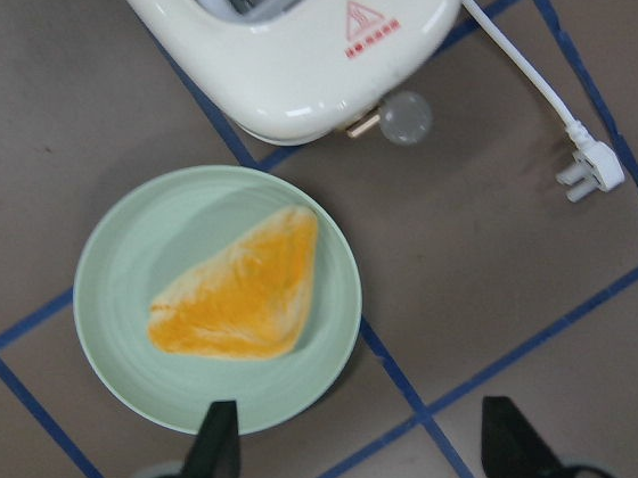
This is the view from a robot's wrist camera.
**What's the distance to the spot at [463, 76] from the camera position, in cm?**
roughly 37.4 centimeters

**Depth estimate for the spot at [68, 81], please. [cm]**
roughly 35.8 centimeters

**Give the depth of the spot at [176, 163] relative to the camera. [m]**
roughly 0.373 meters

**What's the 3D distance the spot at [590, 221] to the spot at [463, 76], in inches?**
roughly 5.9 inches

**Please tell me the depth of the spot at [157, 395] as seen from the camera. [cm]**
roughly 39.4 centimeters

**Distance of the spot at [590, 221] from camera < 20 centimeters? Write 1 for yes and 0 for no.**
0

